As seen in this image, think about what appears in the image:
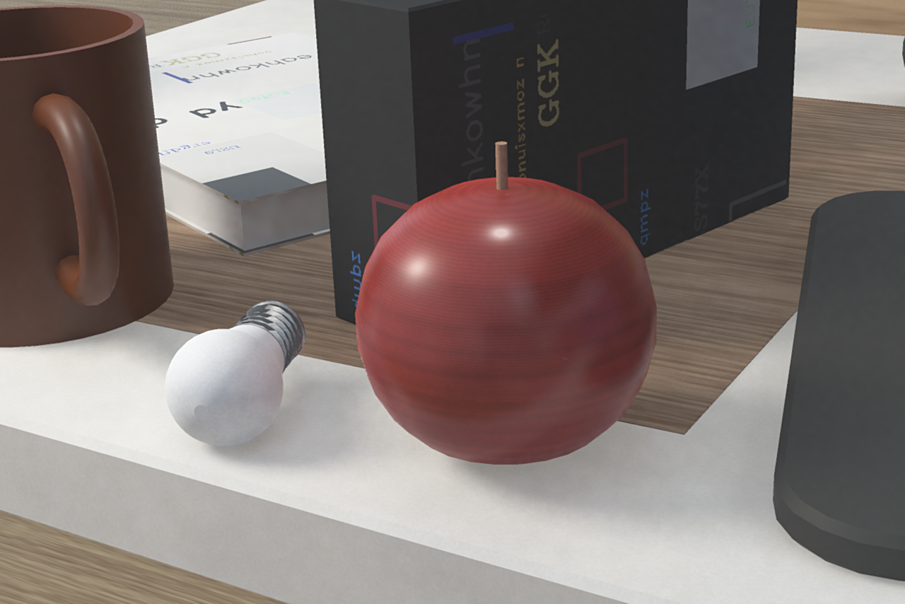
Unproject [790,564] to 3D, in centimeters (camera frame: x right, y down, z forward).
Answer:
(6.7, 5.2, 30.7)

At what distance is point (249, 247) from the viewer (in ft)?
1.596

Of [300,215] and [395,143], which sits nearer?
[395,143]

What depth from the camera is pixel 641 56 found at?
1.453 ft

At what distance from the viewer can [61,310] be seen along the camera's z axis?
0.422 meters

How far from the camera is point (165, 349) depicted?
419 millimetres

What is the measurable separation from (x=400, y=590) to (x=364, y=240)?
0.115m

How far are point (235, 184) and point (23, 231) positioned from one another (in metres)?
0.096

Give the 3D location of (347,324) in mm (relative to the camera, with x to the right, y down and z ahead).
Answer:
(-29, 6, 429)

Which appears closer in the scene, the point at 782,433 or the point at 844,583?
the point at 844,583

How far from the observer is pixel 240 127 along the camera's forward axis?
55.7 cm

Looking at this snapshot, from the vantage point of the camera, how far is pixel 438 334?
1.042 feet

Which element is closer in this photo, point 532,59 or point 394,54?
point 394,54

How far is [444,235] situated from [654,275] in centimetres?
14.6

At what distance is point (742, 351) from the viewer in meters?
0.403

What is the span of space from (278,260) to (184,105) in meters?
0.136

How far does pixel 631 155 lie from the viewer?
17.75 inches
